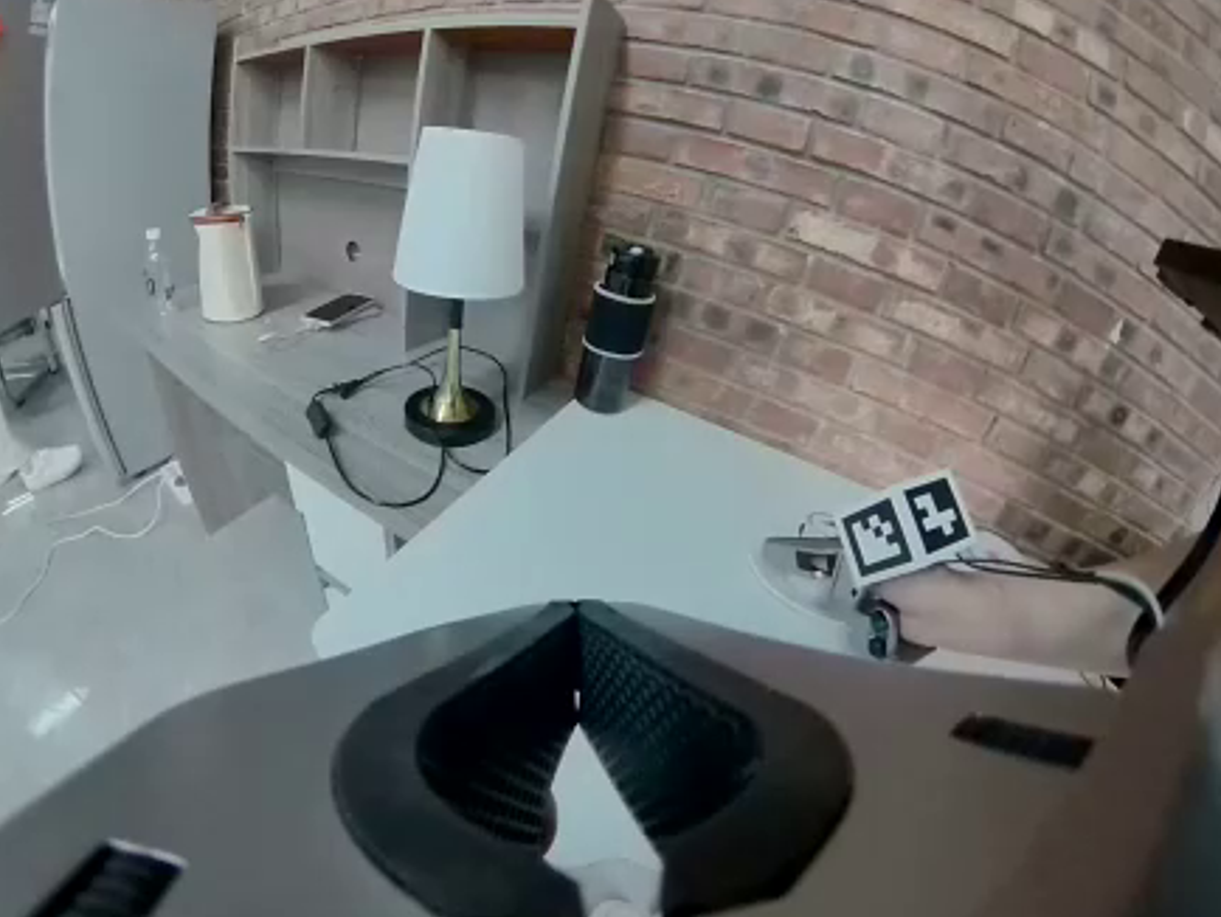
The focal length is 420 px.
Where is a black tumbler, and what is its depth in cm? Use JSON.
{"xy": [623, 305], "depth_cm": 57.0}
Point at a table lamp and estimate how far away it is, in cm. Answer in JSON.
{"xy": [459, 251], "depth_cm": 42.5}
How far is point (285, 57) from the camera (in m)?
0.66
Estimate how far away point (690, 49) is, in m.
0.50
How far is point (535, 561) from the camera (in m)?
0.40
